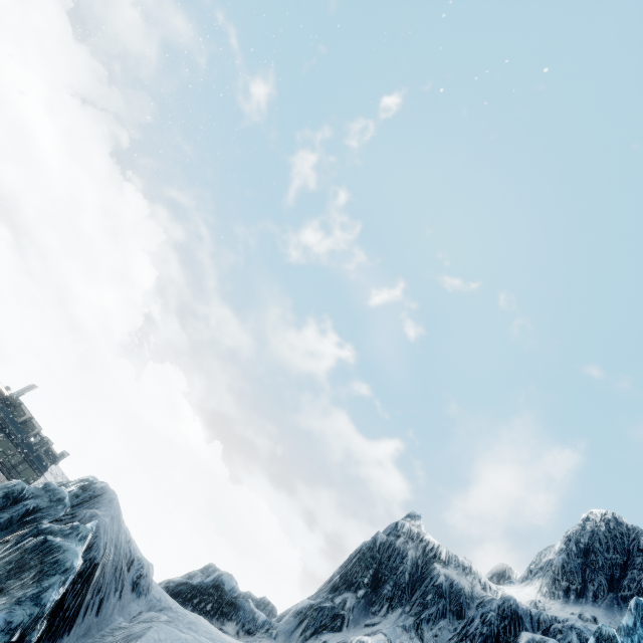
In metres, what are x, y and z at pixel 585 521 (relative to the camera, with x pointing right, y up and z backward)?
(20.97, -15.94, -25.56)

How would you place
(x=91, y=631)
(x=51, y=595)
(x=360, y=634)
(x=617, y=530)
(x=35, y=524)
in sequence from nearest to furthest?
1. (x=51, y=595)
2. (x=35, y=524)
3. (x=91, y=631)
4. (x=360, y=634)
5. (x=617, y=530)

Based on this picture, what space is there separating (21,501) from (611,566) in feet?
105

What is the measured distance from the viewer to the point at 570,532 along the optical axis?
81.7 feet

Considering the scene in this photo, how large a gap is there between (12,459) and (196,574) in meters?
22.5

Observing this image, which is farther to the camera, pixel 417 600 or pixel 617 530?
pixel 617 530

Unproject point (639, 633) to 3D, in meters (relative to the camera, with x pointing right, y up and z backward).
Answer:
(9.97, -9.78, -10.08)

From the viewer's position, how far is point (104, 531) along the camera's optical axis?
7996mm

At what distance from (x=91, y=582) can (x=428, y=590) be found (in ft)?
60.8

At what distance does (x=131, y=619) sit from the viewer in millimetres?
8758

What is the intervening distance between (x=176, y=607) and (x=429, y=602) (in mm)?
13862

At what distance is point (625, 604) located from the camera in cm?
1853

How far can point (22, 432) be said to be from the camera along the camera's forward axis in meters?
30.9

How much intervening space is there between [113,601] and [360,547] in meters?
19.0

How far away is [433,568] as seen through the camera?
803 inches

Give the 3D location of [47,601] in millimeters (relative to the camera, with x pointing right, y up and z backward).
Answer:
(-4457, -4556, -5234)

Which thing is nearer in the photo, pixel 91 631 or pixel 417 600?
pixel 91 631

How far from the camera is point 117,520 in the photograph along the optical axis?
9219 mm

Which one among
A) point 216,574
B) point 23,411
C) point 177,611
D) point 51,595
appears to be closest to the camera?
point 51,595

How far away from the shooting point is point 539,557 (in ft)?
91.7

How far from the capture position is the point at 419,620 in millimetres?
16547

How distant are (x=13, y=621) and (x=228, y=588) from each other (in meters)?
15.7

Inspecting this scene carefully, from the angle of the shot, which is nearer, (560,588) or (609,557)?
(560,588)
